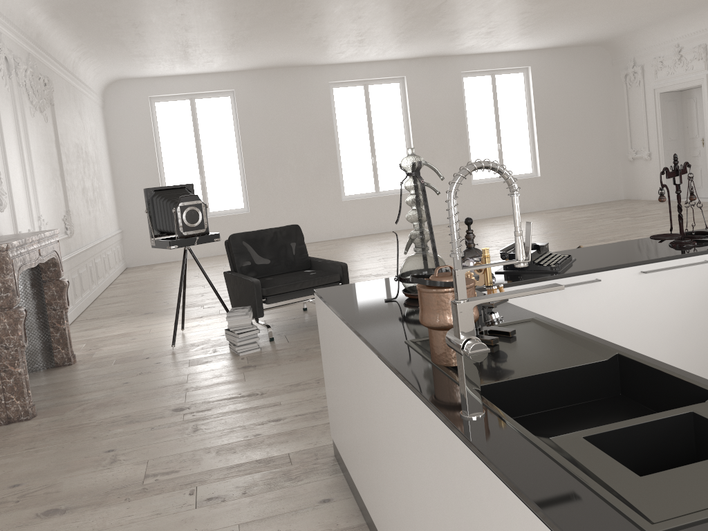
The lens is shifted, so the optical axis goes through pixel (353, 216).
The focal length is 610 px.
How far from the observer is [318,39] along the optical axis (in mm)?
10704

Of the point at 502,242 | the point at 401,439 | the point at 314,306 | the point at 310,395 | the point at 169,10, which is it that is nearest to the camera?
the point at 401,439

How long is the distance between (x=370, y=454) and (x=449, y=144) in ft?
40.4

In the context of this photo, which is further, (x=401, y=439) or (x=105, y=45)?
(x=105, y=45)

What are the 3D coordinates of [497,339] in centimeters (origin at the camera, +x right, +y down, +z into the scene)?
(45, 38, 190)

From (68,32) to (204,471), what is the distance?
282 inches

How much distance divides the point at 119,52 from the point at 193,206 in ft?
18.2

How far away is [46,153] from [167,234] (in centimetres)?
249

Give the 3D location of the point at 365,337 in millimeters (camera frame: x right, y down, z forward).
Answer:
(40, 423, 2146)

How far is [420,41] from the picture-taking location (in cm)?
1197

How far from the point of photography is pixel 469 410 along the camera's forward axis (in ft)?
4.53

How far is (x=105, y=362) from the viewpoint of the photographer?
5.52m

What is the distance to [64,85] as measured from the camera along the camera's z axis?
8.95 meters

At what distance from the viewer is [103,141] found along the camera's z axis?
11.8m

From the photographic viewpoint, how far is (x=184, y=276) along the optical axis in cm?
609

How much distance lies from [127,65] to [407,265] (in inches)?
392

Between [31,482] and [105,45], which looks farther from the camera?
[105,45]

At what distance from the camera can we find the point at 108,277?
10342 mm

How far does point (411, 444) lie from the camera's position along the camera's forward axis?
1714mm

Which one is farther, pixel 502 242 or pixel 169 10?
pixel 502 242

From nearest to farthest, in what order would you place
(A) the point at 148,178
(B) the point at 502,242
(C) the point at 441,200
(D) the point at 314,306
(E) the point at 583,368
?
1. (E) the point at 583,368
2. (D) the point at 314,306
3. (B) the point at 502,242
4. (A) the point at 148,178
5. (C) the point at 441,200

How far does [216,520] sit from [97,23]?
7.39 metres

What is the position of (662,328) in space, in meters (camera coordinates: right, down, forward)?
(1.50, 0.54, 2.97)
